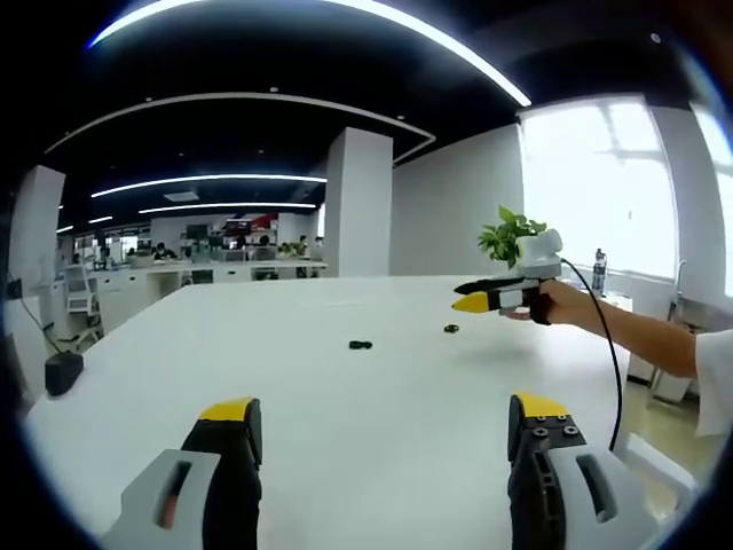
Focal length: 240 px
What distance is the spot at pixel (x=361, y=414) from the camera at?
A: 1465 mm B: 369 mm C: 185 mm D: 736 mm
C
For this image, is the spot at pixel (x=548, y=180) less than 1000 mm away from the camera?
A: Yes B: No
B
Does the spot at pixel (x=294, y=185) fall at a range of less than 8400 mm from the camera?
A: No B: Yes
B
